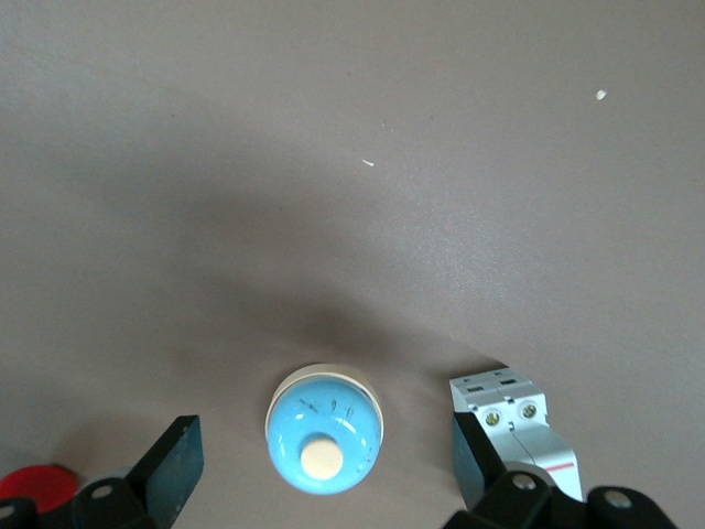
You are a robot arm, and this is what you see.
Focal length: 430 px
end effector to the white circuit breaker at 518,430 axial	2.9 centimetres
